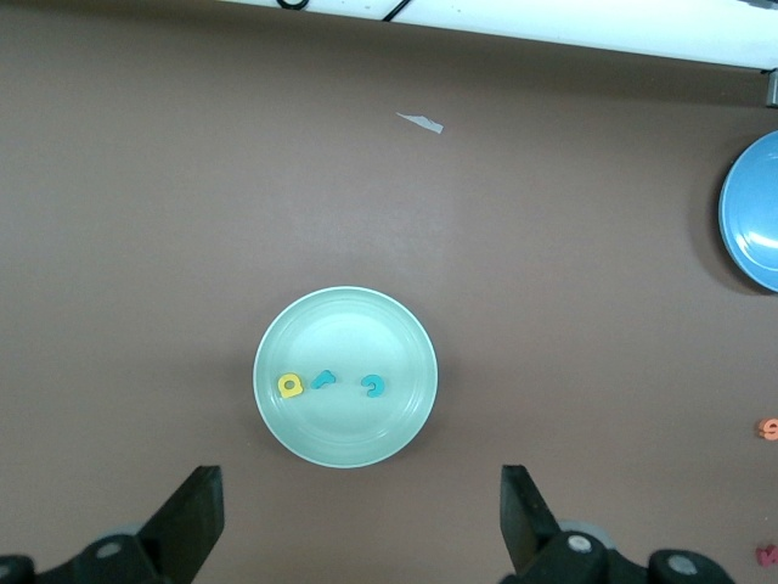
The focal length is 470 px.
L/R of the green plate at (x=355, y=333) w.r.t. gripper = left
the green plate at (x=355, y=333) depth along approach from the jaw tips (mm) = 364
